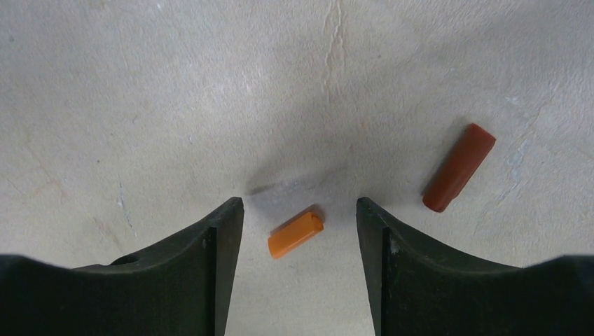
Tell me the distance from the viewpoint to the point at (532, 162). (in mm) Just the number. 133
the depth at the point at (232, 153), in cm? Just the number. 14.9
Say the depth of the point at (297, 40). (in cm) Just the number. 12.3
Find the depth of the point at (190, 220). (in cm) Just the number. 17.0
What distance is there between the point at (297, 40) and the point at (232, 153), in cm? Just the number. 6.1
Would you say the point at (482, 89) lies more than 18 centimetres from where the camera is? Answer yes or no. No.
